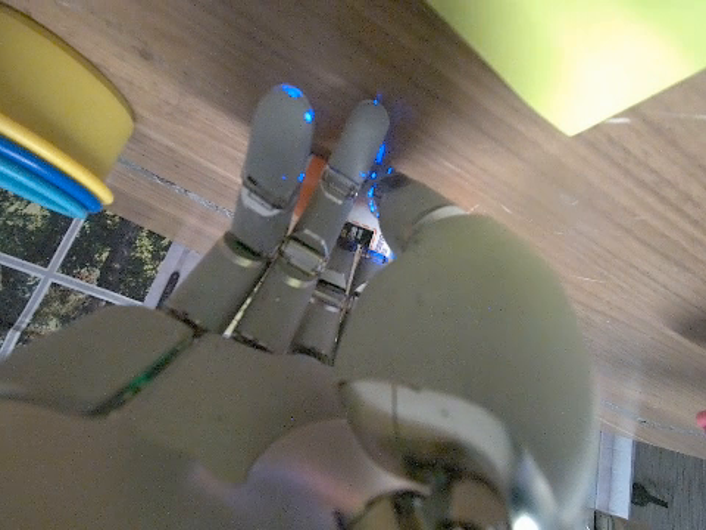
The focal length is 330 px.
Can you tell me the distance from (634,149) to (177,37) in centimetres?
15.2

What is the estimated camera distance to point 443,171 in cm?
12.9

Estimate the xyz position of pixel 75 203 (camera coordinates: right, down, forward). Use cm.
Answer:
(-13.1, -2.6, 16.5)

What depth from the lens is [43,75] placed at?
14.8 cm

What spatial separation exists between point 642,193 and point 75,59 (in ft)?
0.757

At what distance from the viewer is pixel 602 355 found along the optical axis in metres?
0.242

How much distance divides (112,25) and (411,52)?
0.117 m

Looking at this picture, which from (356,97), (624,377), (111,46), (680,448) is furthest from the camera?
(680,448)

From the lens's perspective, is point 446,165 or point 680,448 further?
point 680,448

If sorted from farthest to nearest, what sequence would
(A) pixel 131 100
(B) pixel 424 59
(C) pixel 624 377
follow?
(C) pixel 624 377 > (A) pixel 131 100 > (B) pixel 424 59

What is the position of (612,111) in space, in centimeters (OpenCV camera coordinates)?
(6.4, -3.5, 7.8)

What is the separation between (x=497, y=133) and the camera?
103 mm

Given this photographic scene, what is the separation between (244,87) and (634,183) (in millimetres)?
140

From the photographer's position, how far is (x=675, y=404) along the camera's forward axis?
11.17 inches

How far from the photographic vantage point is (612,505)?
2.123 ft

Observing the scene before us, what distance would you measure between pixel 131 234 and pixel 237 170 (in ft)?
1.264

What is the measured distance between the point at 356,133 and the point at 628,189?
0.089 m

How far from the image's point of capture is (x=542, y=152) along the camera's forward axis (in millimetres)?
103

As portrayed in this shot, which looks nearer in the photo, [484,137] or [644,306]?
[484,137]

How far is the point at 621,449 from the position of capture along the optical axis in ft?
2.184

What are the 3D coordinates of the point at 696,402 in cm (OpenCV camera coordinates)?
(29.1, 10.8, 25.9)

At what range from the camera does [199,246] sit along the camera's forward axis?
46.9cm

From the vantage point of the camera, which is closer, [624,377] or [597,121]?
[597,121]
